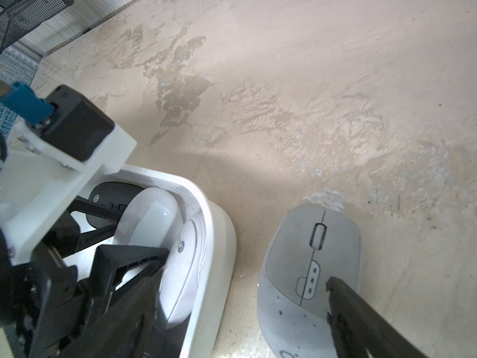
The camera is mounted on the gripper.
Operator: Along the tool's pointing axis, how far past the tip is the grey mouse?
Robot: 4.0 cm
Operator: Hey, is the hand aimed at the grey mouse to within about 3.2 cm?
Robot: no
